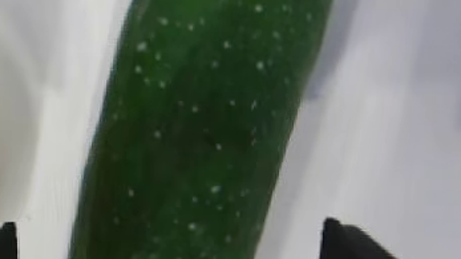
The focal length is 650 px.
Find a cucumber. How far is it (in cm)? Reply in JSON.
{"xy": [219, 41], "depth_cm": 12.8}
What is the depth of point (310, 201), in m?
0.177
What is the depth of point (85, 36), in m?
0.170
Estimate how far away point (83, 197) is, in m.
0.148
